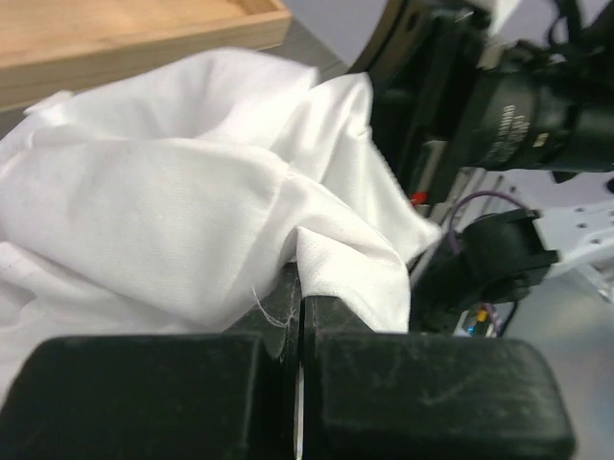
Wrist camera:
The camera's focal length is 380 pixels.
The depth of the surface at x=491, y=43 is 5.5 in.
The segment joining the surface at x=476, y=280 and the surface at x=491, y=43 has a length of 11.9 in.
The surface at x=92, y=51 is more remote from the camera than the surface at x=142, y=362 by 13.8 in.
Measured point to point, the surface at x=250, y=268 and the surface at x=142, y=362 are 3.8 in apart.
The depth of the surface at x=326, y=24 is 27.1 in.
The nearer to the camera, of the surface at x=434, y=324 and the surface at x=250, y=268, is the surface at x=250, y=268.
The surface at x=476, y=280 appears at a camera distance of 15.5 in.
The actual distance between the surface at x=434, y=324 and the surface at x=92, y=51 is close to 18.9 in.
